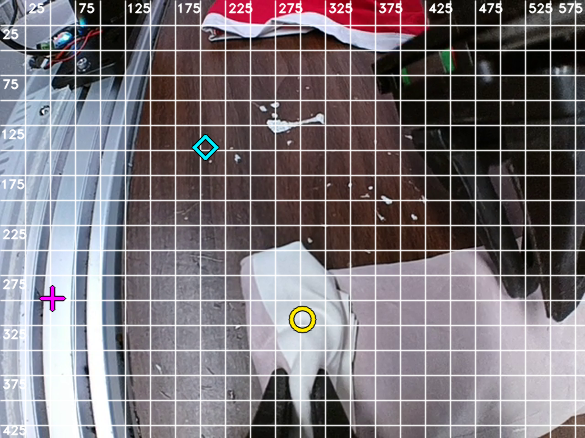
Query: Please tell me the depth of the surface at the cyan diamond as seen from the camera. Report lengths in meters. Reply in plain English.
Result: The surface at the cyan diamond appears at a camera distance of 0.158 meters.
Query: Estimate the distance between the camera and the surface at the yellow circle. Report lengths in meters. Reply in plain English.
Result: The range from the camera to the surface at the yellow circle is 0.097 meters.
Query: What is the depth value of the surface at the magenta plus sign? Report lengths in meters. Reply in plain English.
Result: The surface at the magenta plus sign is at a depth of 0.117 meters.
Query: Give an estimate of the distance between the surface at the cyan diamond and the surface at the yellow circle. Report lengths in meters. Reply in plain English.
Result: Measured in 3D, the distance from the surface at the cyan diamond to the surface at the yellow circle is 0.106 meters.
